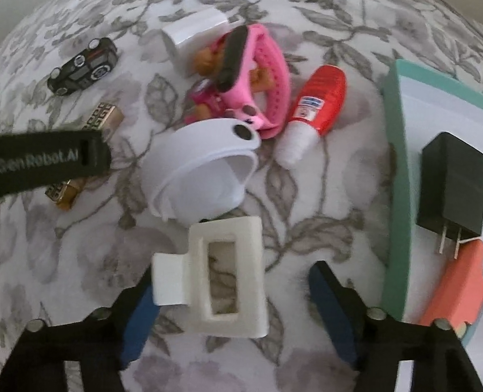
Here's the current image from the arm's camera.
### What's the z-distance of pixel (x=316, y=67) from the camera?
approx. 0.161 meters

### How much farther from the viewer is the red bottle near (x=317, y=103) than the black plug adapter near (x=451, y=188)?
approx. 0.034 meters

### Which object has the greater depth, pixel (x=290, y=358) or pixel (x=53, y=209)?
pixel (x=53, y=209)

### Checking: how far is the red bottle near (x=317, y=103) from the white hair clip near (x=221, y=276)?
approx. 0.108 meters

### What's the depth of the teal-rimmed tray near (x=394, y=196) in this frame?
approx. 0.120 meters

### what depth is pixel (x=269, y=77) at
approx. 0.122 meters

